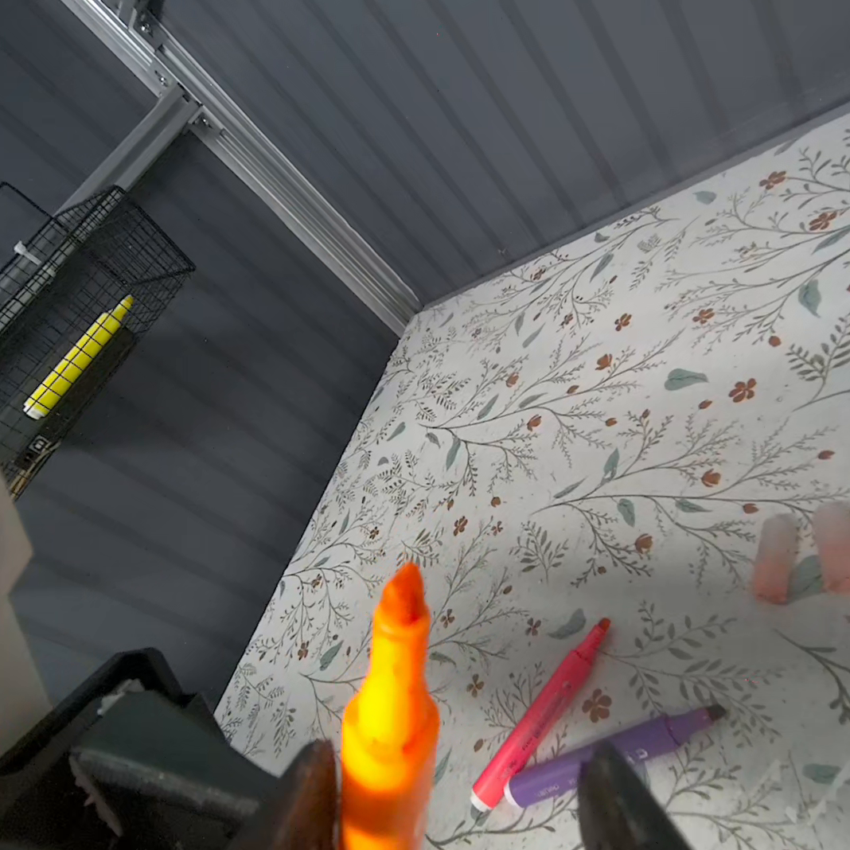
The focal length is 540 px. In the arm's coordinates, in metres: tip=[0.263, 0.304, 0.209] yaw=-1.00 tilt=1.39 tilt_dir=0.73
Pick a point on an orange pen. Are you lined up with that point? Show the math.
Orange pen: at (389, 734)
Spot straight below the gripper: (454, 771)
Error right in the image ≈ 0.008 m, after correcting for the viewing angle (in raw pixels, the point is left of the landing spot)
Error up in the image ≈ -0.004 m
Image right, in the arm's axes = (cos(yaw), sin(yaw)) = (cos(-1.00), sin(-1.00)) = (0.540, -0.841)
Image up, in the arm's axes = (-sin(yaw), cos(yaw)) = (0.841, 0.540)
Move = error right × image right + error up × image up = 0.008 × (0.540, -0.841) + (-0.004) × (0.841, 0.540) = (0.001, -0.009) m
New position = tip + move = (0.263, 0.304) + (0.001, -0.009) = (0.264, 0.295) m
Length of the move = √(0.001² + (-0.009)²) = 0.009 m
Lined up (within 0.02 m)? 0.009 < 0.02, so yes
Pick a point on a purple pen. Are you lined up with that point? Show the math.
Purple pen: at (655, 738)
Spot straight below the gripper: (454, 771)
Error right in the image ≈ -0.031 m, after correcting for the viewing angle (in raw pixels, the point is right of the landing spot)
Error up in the image ≈ 0.074 m
Image right, in the arm's axes = (cos(yaw), sin(yaw)) = (cos(-1.00), sin(-1.00)) = (0.540, -0.841)
Image up, in the arm's axes = (-sin(yaw), cos(yaw)) = (0.841, 0.540)
Move = error right × image right + error up × image up = -0.031 × (0.540, -0.841) + 0.074 × (0.841, 0.540) = (0.045, 0.066) m
New position = tip + move = (0.263, 0.304) + (0.045, 0.066) = (0.308, 0.370) m
Length of the move = √(0.045² + 0.066²) = 0.080 m
Lined up (within 0.02 m)? 0.080 ≥ 0.02, so no
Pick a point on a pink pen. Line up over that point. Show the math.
Pink pen: at (575, 668)
Spot straight below the gripper: (454, 771)
Error right in the image ≈ -0.065 m, after correcting for the viewing angle (in raw pixels, the point is right of the landing spot)
Error up in the image ≈ 0.120 m
Image right, in the arm's axes = (cos(yaw), sin(yaw)) = (cos(-1.00), sin(-1.00)) = (0.540, -0.841)
Image up, in the arm's axes = (-sin(yaw), cos(yaw)) = (0.841, 0.540)
Move = error right × image right + error up × image up = -0.065 × (0.540, -0.841) + 0.120 × (0.841, 0.540) = (0.066, 0.119) m
New position = tip + move = (0.263, 0.304) + (0.066, 0.119) = (0.329, 0.423) m
Length of the move = √(0.066² + 0.119²) = 0.136 m
Already lined up (within 0.02 m)? 0.136 ≥ 0.02, so no
